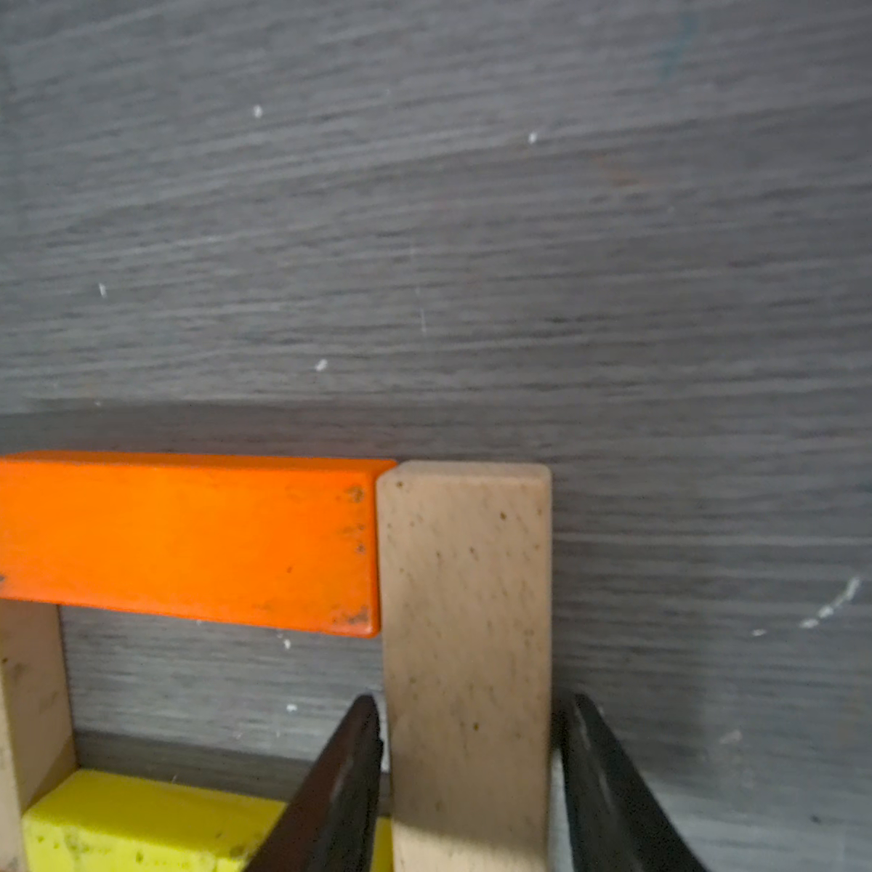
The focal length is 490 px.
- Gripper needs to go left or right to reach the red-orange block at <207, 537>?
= left
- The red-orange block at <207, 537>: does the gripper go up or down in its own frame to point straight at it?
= up
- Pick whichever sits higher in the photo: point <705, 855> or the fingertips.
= the fingertips
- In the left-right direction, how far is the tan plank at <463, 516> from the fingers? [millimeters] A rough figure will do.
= left 4
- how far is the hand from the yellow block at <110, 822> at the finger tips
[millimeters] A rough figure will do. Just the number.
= 90
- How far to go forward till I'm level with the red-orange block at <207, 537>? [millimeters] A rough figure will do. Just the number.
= 11
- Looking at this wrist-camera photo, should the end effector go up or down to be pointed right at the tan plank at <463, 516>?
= up
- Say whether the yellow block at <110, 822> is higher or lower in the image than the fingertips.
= lower
